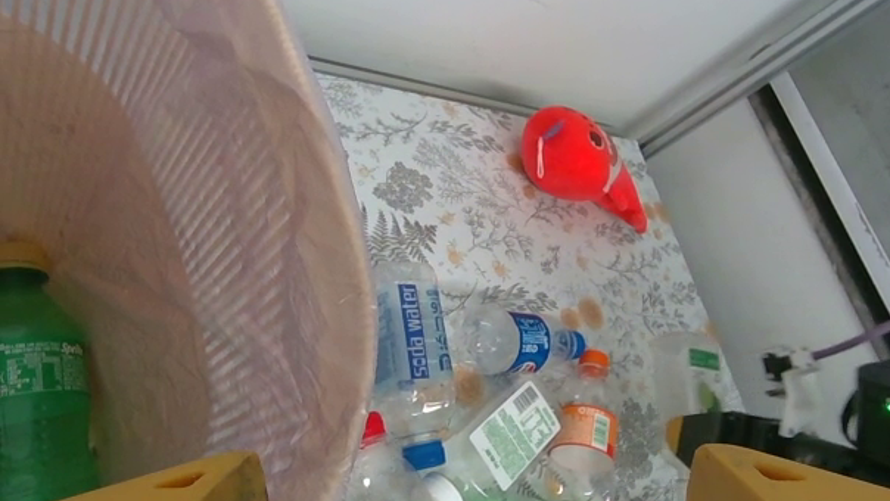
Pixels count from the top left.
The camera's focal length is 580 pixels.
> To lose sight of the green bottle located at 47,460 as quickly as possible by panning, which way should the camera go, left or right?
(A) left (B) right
B
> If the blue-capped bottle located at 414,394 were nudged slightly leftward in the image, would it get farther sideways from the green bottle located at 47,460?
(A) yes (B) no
B
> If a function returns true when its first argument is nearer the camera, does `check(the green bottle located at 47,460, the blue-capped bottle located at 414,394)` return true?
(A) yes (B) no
A
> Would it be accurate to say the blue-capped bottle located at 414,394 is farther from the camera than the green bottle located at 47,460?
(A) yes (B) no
A
